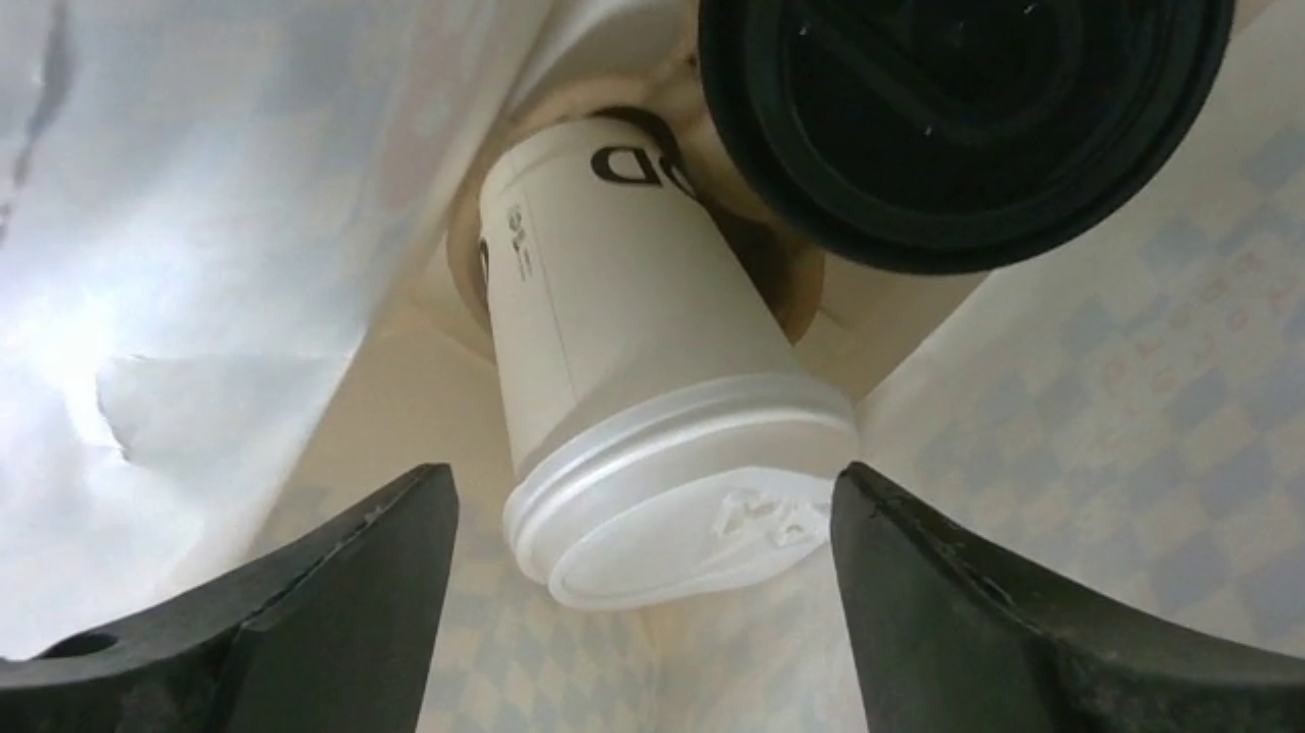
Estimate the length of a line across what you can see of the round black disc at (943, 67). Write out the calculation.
Real size ~ 8.1 cm
Edges: (703, 67), (1216, 67)
Size in the image = 1216 - 703 = 513 px
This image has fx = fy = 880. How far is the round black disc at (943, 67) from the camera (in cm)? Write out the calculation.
Distance = focal length * real size / size in the image = 880 * 8.1 / 513 = 13.9 cm
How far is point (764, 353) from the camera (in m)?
0.202
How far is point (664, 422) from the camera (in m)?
0.187
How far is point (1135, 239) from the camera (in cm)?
18.8
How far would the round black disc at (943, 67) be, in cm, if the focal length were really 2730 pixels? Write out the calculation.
Distance = focal length * real size / size in the image = 2730 * 8.1 / 513 = 43.1 cm
